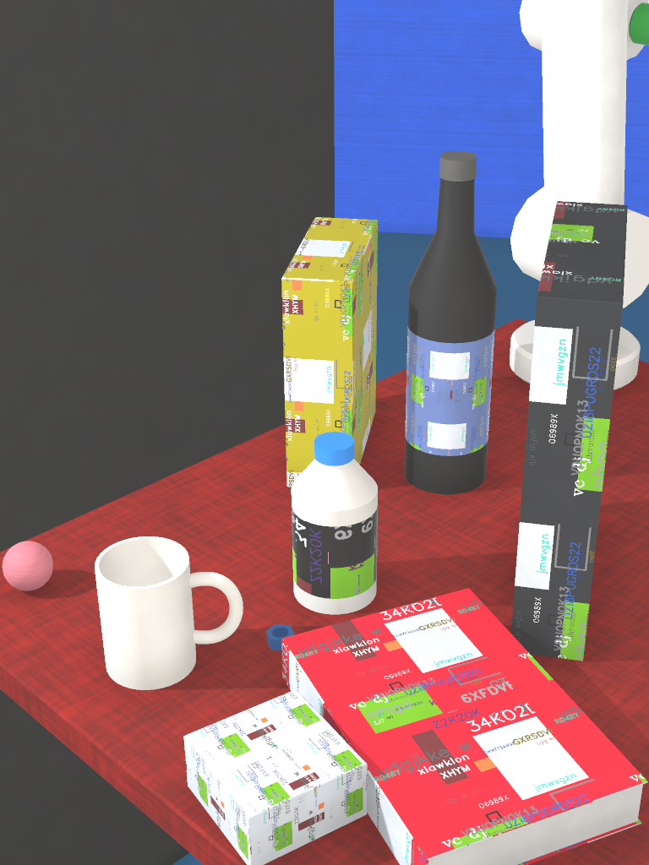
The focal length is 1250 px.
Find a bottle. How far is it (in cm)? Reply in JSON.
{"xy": [450, 345], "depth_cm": 106.4}
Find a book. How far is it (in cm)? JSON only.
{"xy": [462, 736], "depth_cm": 80.1}
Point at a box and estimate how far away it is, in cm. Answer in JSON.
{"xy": [329, 337], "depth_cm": 106.9}
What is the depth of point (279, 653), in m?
0.933
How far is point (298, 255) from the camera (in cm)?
109.8
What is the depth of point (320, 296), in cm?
105.3
